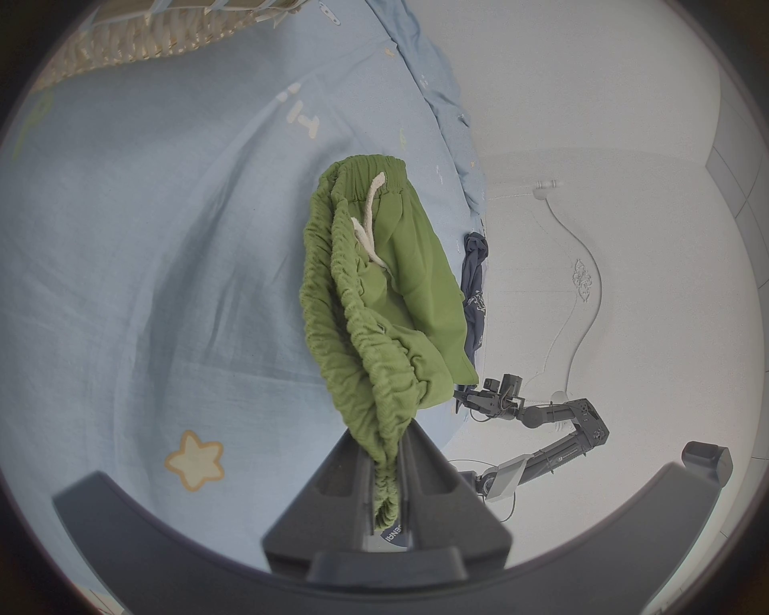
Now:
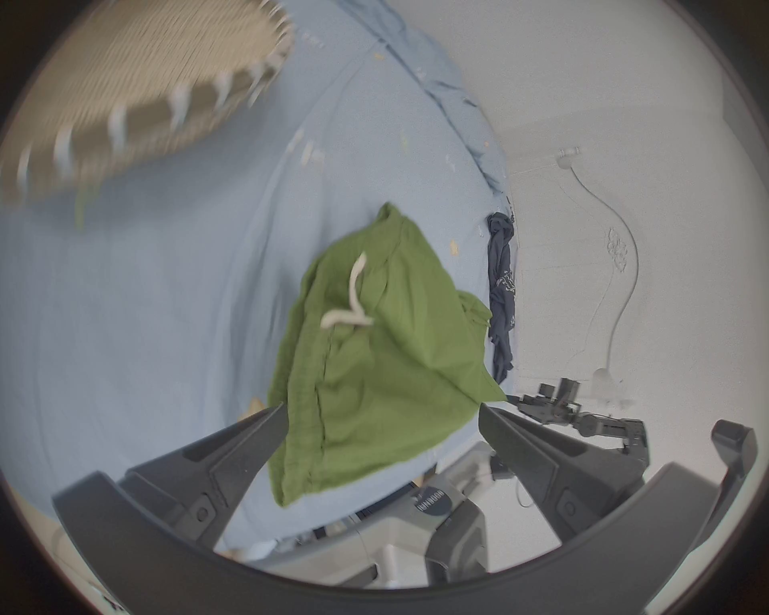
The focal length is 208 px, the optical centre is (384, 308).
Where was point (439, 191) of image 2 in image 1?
[427, 198]
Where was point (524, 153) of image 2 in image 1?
[502, 181]
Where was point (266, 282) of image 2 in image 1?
[212, 257]
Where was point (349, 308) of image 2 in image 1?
moved
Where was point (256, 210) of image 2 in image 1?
[220, 157]
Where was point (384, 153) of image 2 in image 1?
[381, 142]
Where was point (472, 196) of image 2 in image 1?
[453, 211]
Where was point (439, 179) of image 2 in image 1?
[428, 187]
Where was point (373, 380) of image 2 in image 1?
moved
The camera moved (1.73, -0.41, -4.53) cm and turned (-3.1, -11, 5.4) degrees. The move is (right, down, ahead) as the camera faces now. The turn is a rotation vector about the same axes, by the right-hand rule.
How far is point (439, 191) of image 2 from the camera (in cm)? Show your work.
Same point in image 1: (427, 198)
Lens distortion: too large to triangulate
Depth ≈ 37.9 cm
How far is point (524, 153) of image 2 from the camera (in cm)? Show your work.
Same point in image 1: (502, 181)
Lens distortion: too large to triangulate
Depth ≈ 106.7 cm
